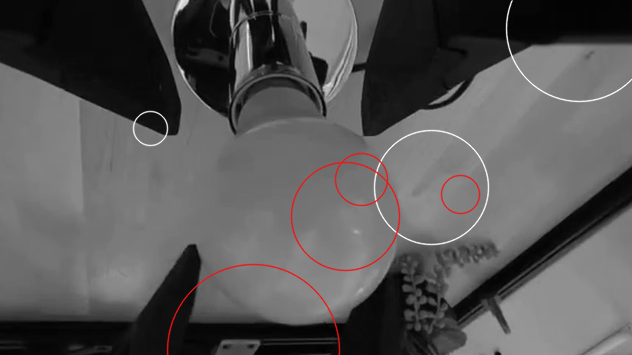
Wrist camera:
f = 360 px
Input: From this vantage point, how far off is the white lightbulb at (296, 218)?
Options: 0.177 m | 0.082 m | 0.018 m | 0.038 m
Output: 0.082 m
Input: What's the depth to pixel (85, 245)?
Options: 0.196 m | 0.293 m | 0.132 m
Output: 0.293 m
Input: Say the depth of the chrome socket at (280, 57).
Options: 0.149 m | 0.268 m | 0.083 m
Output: 0.149 m
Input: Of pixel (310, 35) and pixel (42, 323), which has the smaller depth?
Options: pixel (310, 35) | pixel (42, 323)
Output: pixel (310, 35)
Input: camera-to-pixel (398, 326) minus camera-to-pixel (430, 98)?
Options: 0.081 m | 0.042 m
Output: 0.042 m
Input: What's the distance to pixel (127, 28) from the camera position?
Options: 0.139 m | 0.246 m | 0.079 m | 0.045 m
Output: 0.079 m
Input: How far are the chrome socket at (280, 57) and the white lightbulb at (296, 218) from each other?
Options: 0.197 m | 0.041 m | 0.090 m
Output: 0.090 m
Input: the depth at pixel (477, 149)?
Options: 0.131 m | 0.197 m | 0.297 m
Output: 0.297 m
